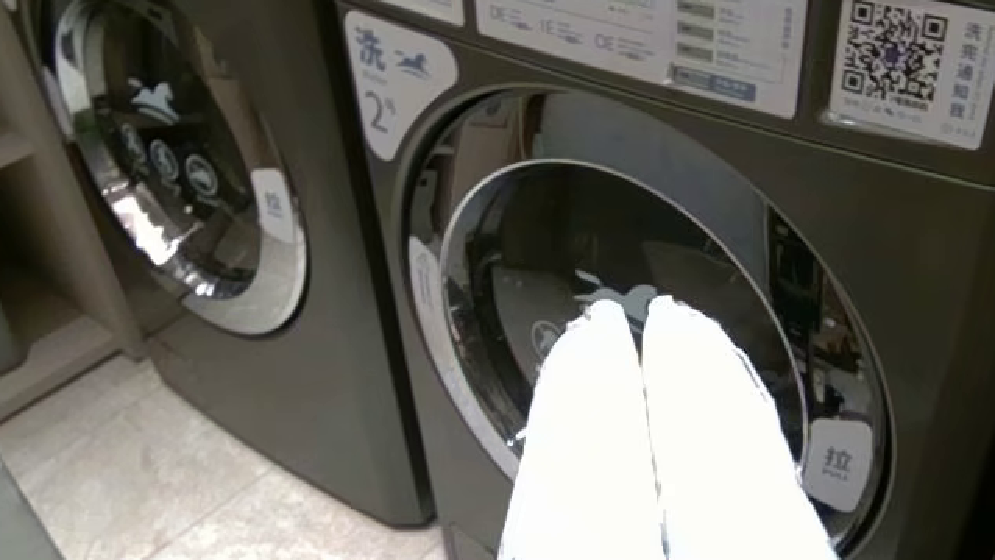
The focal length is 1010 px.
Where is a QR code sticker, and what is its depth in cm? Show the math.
Location: (894, 41)
Edges: (843, 45), (940, 62)
Apparent size = √((940 − 843)² + (62 − 45)²) = 98 px
Real size ≈ 6.0 cm
Distance from the camera = focal length × real size / apparent size = 1010 × 6.0 / 98 = 61.8 cm
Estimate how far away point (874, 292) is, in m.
0.737
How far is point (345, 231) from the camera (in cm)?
120.2
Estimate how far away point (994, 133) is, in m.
0.616
